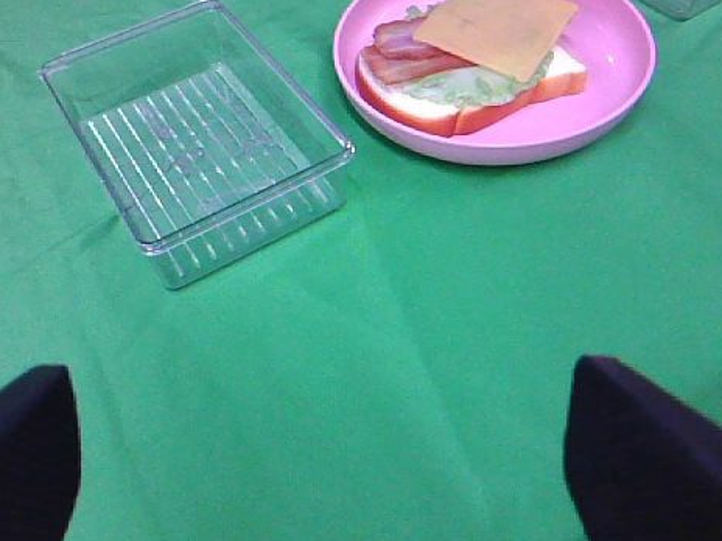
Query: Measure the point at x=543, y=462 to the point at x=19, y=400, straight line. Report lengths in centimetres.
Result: Roughly 30.8cm.
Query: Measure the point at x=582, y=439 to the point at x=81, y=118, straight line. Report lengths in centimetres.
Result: Roughly 48.2cm.
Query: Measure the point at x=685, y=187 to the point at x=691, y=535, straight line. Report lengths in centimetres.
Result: Roughly 41.6cm.
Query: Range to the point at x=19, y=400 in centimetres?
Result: 10.1cm or so.
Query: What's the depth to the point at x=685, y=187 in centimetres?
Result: I'd say 46.9cm.
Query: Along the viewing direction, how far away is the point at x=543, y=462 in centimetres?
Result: The point at x=543, y=462 sits about 37.1cm away.
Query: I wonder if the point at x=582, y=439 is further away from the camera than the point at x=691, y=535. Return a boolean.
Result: true
